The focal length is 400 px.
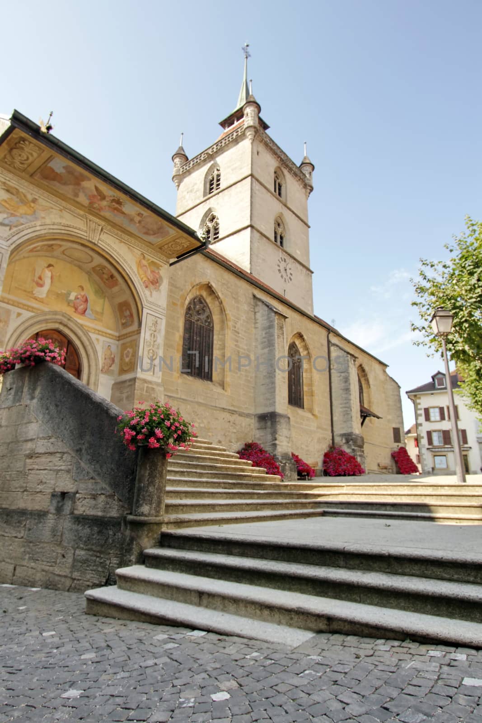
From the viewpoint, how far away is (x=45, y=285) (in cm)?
838

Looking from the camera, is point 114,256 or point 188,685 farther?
point 114,256

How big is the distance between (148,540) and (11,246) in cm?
598

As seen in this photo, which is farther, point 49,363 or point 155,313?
point 155,313

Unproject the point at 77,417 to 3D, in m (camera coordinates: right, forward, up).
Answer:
(-1.88, 4.60, -0.64)

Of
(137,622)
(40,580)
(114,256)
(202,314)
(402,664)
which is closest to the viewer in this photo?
(402,664)

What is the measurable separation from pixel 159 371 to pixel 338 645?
7964mm

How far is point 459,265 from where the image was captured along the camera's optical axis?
13953mm

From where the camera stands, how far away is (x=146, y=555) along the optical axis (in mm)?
3582

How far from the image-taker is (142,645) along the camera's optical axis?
2.37m

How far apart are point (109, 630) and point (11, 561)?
281cm

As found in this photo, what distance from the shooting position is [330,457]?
1642 cm

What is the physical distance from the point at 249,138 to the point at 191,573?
75.9 ft

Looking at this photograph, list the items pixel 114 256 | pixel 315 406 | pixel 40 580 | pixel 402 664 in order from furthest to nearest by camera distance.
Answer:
pixel 315 406 > pixel 114 256 > pixel 40 580 > pixel 402 664

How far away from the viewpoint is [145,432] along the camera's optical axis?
150 inches

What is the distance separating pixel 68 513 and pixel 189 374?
7.25 metres

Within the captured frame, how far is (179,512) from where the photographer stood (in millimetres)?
4520

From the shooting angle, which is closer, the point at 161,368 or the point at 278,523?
the point at 278,523

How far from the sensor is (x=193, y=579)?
9.94 ft

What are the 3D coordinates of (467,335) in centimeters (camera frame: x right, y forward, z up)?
(746, 1319, 85)

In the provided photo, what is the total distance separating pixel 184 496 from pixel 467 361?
41.1ft

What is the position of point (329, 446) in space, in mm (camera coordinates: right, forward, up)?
(3837, 17281, -3652)

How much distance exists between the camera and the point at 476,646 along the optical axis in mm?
1882
